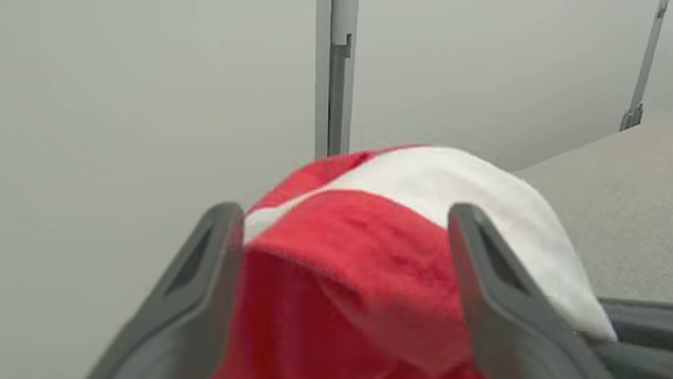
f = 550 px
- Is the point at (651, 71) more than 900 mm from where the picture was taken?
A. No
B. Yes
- B. Yes
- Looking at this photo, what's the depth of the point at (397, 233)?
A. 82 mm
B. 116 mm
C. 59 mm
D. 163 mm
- B. 116 mm
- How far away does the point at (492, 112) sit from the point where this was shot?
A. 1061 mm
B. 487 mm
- A. 1061 mm
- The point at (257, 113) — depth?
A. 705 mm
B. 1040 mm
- A. 705 mm
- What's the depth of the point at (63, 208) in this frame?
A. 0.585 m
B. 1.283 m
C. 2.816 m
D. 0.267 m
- A. 0.585 m
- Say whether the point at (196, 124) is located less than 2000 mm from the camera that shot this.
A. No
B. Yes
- B. Yes
